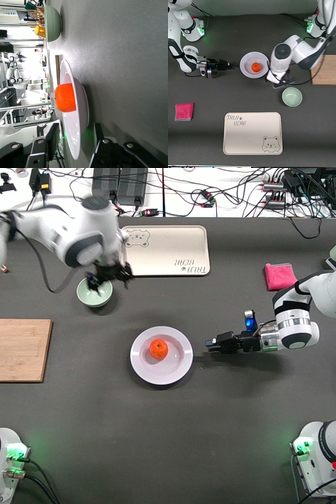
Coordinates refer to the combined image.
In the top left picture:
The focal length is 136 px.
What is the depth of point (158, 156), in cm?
10.7
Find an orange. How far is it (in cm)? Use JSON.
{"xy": [65, 97], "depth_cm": 27.5}
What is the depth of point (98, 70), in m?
0.21
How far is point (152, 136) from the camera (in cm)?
11.2
